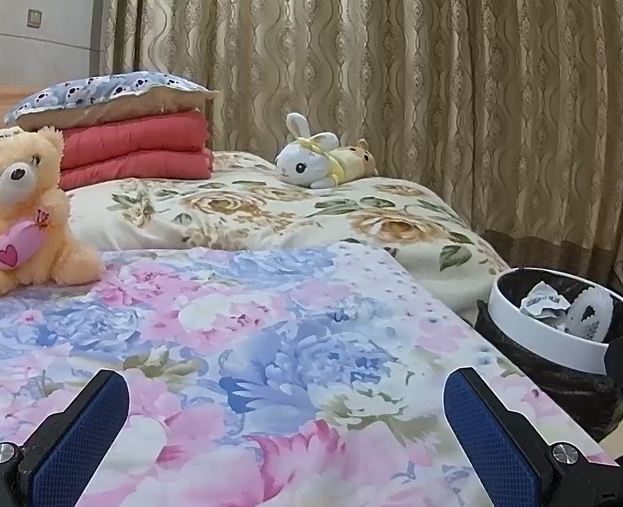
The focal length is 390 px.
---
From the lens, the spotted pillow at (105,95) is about 87.5cm away.
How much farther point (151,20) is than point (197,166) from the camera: 56.6cm.
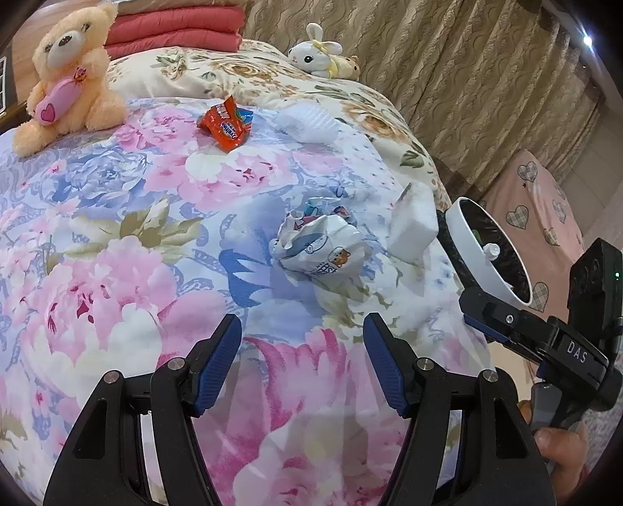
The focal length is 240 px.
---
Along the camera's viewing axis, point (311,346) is 13.7cm out.
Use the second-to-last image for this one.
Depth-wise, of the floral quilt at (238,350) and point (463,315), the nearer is the floral quilt at (238,350).
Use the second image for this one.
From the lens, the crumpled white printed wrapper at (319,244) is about 14.3cm away.
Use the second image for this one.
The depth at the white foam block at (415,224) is 18.3cm.
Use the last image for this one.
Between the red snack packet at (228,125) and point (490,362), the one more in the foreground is point (490,362).
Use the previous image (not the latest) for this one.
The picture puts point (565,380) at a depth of 27.7cm.
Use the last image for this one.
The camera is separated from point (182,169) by 20.4cm.
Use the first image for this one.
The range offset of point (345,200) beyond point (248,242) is 13.2cm.
